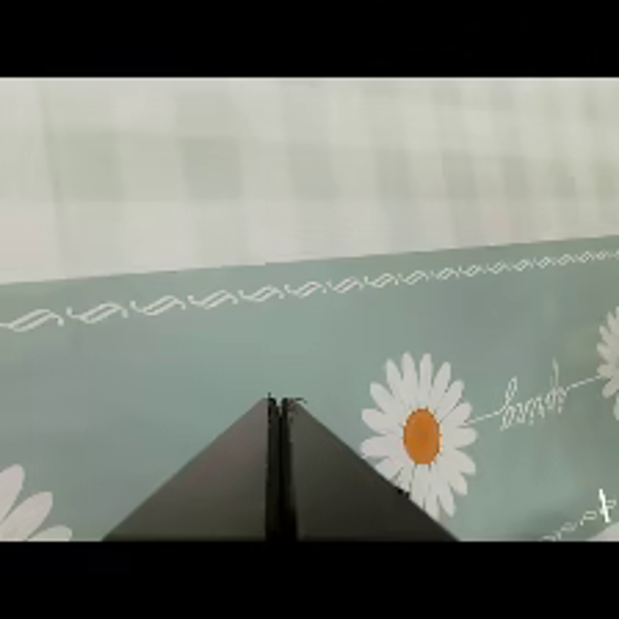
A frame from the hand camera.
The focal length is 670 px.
> What's the distance from my viewpoint to the spot at pixel <570, 263>, in cm? Digits only.
62.2
> Is the spot at pixel <164, 161> nearer than 76 cm to the camera or not? (Y/N)
Y.
> Work out whether the spot at pixel <344, 103> or the spot at pixel <186, 205> is the more distant one.
spot at pixel <344, 103>
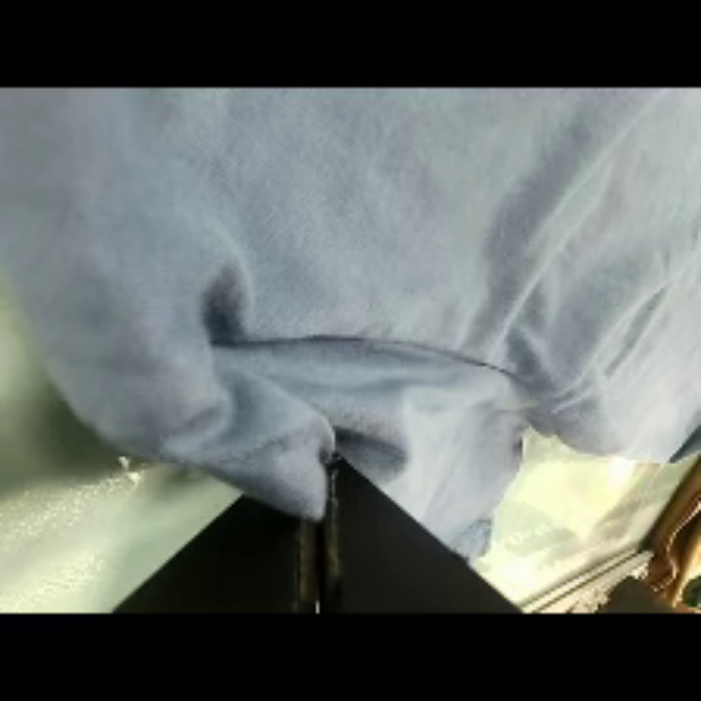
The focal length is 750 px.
> What's the distance from my viewpoint to the spot at pixel <658, 480>, in cm? Digits only.
59.3
> Is the spot at pixel <618, 496> nearer than 70 cm to the camera or not? (Y/N)
Y.
> Work out whether the spot at pixel <674, 514> or the spot at pixel <23, 527> is the more distant one.
spot at pixel <674, 514>
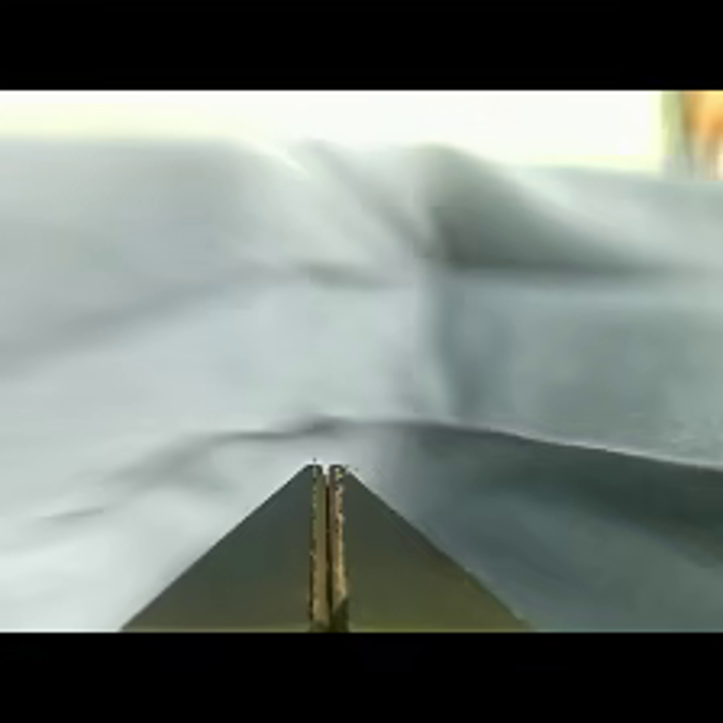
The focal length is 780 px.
> What's the distance from my viewpoint to the spot at pixel <631, 121>, in cm? Digits only.
33.6
> Is the spot at pixel <692, 121> nearer than 60 cm to the camera or not? (Y/N)
Y.
> Work out whether the spot at pixel <466, 137> or the spot at pixel <20, 482> is the more distant one.
spot at pixel <466, 137>
